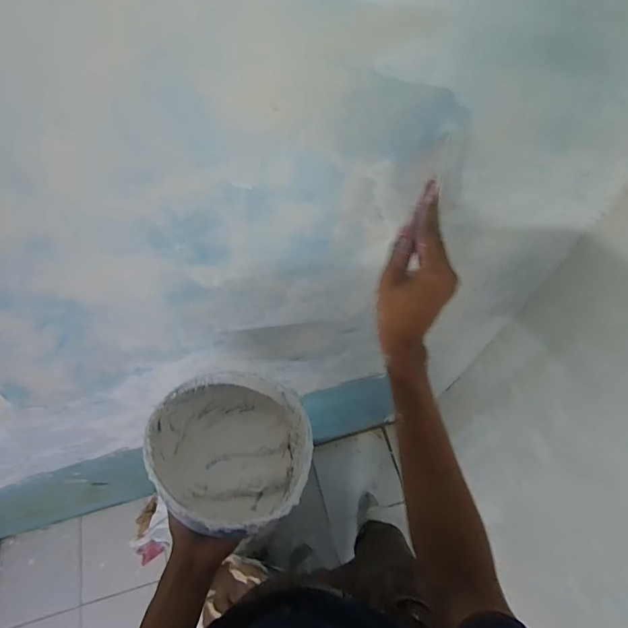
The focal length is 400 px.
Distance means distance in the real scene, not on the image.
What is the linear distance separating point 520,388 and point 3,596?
195.0cm

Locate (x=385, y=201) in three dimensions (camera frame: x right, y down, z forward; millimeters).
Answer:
(80, -125, 444)

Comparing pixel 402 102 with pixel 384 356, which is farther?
pixel 384 356

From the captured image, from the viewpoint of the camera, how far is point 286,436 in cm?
54.3

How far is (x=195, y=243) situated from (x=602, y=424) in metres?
0.830

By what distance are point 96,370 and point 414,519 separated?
48.2 centimetres

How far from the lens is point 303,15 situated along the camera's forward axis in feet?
0.860

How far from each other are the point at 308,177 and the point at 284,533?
1.466m

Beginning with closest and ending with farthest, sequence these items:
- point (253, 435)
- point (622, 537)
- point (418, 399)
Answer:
point (418, 399), point (253, 435), point (622, 537)

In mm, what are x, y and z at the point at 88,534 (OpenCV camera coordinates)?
(-871, 853, 1548)

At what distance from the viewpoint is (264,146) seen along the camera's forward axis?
34.4 centimetres

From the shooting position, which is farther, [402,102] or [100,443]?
[100,443]

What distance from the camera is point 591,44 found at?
13.43 inches

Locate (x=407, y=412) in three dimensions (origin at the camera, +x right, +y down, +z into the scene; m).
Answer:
(0.098, 0.103, 0.417)

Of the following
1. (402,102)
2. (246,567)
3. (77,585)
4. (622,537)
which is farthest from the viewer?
(77,585)

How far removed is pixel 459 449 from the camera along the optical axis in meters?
1.235

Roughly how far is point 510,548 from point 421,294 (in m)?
1.041

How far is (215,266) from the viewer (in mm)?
466

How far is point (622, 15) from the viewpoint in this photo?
12.70 inches

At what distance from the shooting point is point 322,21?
0.880 feet

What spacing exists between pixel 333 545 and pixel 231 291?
4.322 feet

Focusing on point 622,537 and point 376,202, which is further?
point 622,537

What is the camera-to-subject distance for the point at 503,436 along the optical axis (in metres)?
1.076
